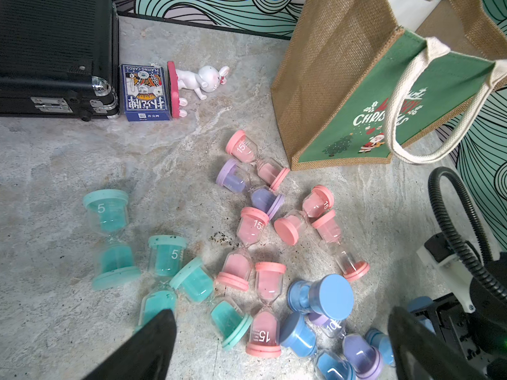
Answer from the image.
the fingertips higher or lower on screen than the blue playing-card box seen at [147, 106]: lower
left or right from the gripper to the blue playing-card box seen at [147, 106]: left
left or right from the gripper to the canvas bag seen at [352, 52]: right
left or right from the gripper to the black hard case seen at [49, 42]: left
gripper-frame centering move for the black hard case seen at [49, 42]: 29 centimetres left, 13 centimetres up
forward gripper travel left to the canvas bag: 22 centimetres
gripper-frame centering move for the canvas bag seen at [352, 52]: 8 centimetres right, 11 centimetres up
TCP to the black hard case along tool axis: 26 centimetres
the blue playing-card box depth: 32 centimetres
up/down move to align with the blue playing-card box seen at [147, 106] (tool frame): 5 centimetres up
